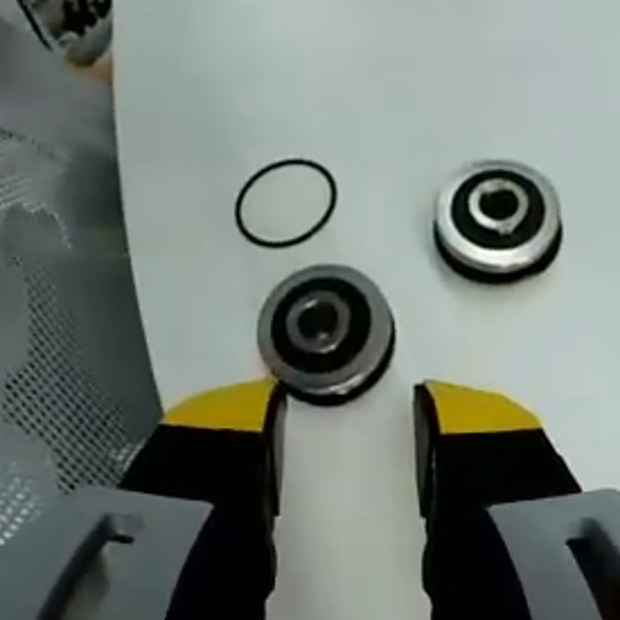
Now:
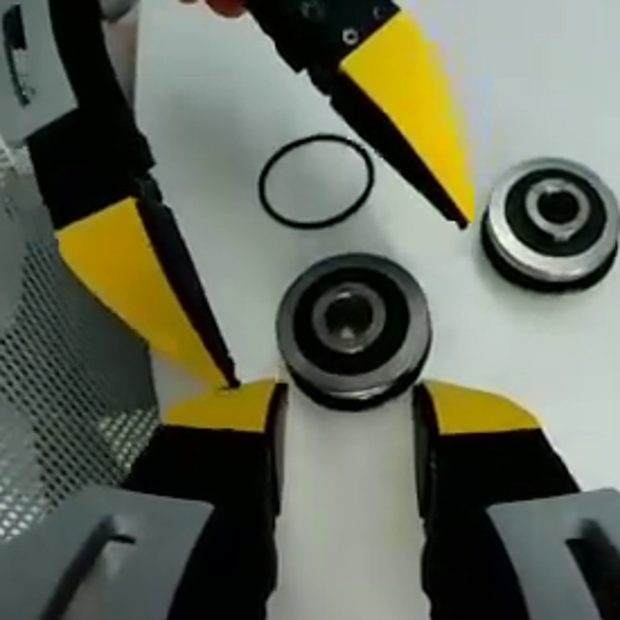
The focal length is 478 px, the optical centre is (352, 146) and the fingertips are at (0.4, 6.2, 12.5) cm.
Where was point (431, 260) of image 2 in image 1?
[390, 264]
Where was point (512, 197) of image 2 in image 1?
[458, 199]
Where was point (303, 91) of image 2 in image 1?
[268, 117]
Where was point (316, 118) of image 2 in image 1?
[281, 143]
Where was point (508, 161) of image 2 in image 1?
[454, 166]
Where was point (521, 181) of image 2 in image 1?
[465, 184]
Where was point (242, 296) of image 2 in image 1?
[226, 310]
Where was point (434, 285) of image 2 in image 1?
[393, 286]
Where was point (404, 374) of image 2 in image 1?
[375, 369]
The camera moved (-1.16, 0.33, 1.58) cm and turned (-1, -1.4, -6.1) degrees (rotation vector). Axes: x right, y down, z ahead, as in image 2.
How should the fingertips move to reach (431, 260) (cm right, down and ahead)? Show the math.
Match in image 1: (390, 264)
Lens distortion: small
With the camera's turn undone = (390, 264) rotated by (1, 1.4, 6.1) degrees = (389, 259)
Disparity in x = 389 − 431 = -42 px
Pixels from centre = 389 − 352 = 37 px
Depth = (focal length × move right − pixels from centre × move ahead) / disparity = (478 × (-1.16) − 37 × 1.58) / (-42) = (-554.48 − 58.46) / (-42) = -612.94 / (-42) = 14.6 cm
Right of the camera = (x − centre x) × depth / focal length = (431 − 352) × 14.6 / 478 = 2.4 cm
Down from the camera = (y − centre y) × depth / focal length = (260 − 146) × 14.6 / 478 = 3.5 cm
From the fingertips = (right, down, depth) − fingertips = (2.4, 3.5, 14.6) − (0.4, 6.2, 12.5) = (2.0, -2.7, 2.1) cm
Would closing now pinch that exact spot? no
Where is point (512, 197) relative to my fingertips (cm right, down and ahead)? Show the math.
Match in image 1: (458, 199)
Lens distortion: too large to triangulate
Estimated depth ≈ 13.5 cm
Right of the camera ≈ 4.7 cm
Down from the camera ≈ 1.5 cm
From the fingertips = (right, down, depth) − fingertips = (4.7, 1.5, 13.5) − (0.4, 6.2, 12.5) = (4.3, -4.7, 1.0) cm
Would closing now pinch that exact spot? no
